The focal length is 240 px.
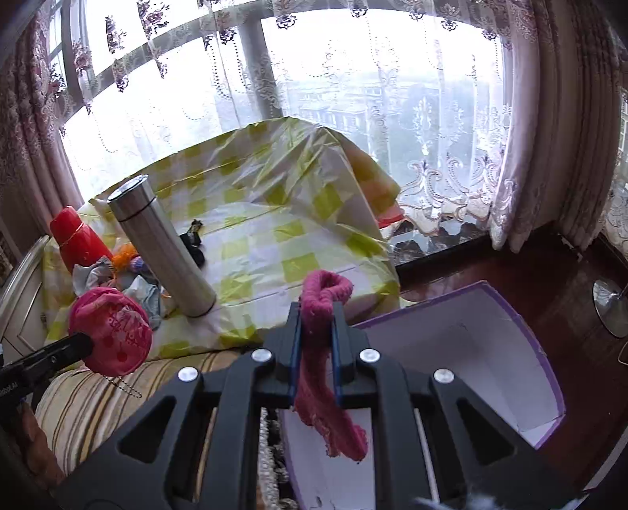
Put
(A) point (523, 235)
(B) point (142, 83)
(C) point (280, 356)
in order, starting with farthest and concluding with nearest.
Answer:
(A) point (523, 235), (B) point (142, 83), (C) point (280, 356)

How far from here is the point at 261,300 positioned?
0.355 metres

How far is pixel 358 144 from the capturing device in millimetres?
790

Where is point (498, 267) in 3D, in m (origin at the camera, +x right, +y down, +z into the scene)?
(0.968, 0.076, 1.013)

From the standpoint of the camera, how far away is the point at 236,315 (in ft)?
1.115

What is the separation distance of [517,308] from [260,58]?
1471 mm

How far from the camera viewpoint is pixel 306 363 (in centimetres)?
10.6

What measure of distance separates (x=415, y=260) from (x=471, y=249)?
372 mm

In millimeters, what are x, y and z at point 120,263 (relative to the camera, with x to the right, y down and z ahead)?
(-388, 22, 374)

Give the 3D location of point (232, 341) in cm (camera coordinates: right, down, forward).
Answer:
(-11.4, 12.1, 31.1)

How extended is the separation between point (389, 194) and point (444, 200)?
0.596 metres

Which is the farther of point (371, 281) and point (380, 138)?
point (380, 138)

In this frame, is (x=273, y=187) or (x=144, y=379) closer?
(x=144, y=379)

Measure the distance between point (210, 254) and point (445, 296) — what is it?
430 mm

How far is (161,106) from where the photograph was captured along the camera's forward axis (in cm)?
58.0

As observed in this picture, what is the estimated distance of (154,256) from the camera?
26.5cm

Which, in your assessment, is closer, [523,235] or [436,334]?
[436,334]

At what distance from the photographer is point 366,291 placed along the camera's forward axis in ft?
1.095

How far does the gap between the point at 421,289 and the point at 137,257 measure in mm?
1115

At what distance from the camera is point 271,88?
672 mm

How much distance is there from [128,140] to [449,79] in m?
1.175

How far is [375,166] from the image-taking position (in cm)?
52.8

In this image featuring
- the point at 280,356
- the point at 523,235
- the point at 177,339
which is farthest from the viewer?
the point at 523,235
